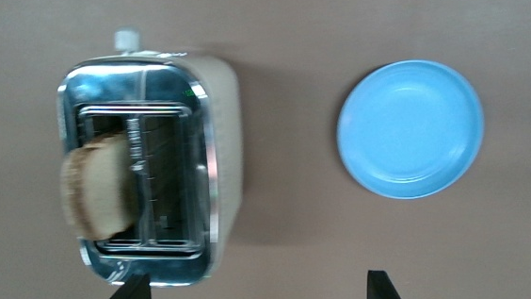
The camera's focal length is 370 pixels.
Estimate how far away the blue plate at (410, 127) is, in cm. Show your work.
Actual size: about 20.4 cm
Edges: (336, 129), (483, 129)
Apparent size = 483 - 336 = 147 px
Depth = focal length * actual size / apparent size = 370 * 20.4 / 147 = 51.3 cm
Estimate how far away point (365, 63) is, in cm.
50.9
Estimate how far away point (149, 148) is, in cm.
36.7
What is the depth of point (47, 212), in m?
0.577
